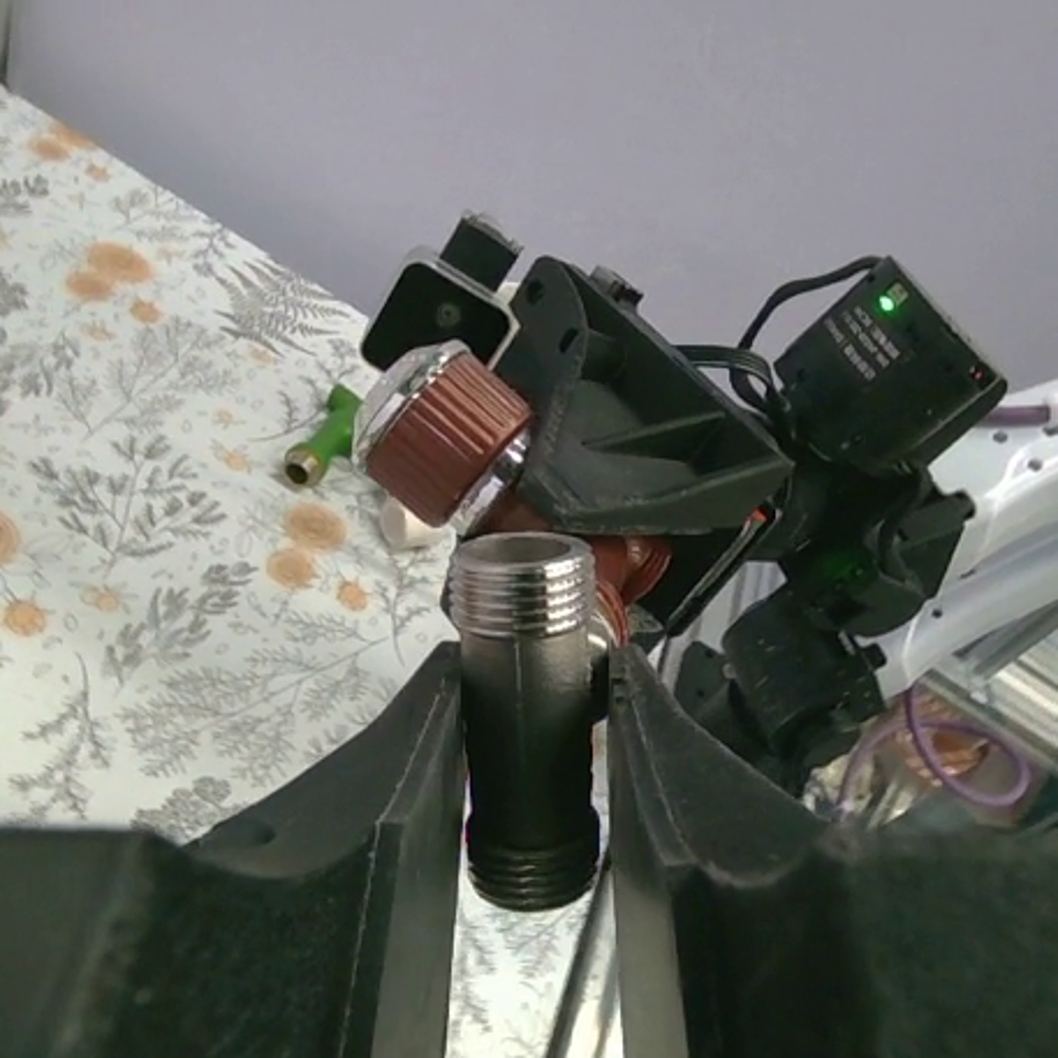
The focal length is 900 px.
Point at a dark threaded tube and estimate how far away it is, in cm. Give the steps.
Location: (519, 584)
Endpoints: (522, 535), (526, 910)
Size in the image = sqrt((526 - 522)^2 + (910 - 535)^2) = 375 px
Actual size ≈ 5.2 cm
Distance = focal length * actual size / size in the image = 900 * 5.2 / 375 = 12.5 cm
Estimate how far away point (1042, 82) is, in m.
0.59
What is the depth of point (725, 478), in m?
0.21
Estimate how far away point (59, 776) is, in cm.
38.9
